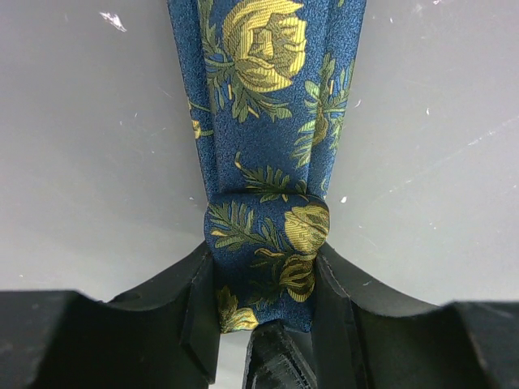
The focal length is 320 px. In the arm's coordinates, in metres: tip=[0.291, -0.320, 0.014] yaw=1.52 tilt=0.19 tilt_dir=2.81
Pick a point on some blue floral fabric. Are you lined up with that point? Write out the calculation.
Blue floral fabric: at (272, 231)
Spot straight below the gripper: (265, 235)
Gap right in the image ~ 0.001 m
Gap up in the image ~ 0.032 m
Image right, in the arm's axes = (cos(yaw), sin(yaw)) = (cos(1.52), sin(1.52)) = (0.051, 0.999)
Image up, in the arm's axes = (-sin(yaw), cos(yaw)) = (-0.999, 0.051)
Move = gap right * image right + gap up * image up = 0.001 * (0.051, 0.999) + 0.032 * (-0.999, 0.051) = (-0.032, 0.003) m
Target = tip + move = (0.291, -0.320) + (-0.032, 0.003) = (0.259, -0.317) m
Length of the move = sqrt((-0.032)**2 + 0.003**2) = 0.032 m
Lined up (within 0.02 m)? 0.032 >= 0.02, so no
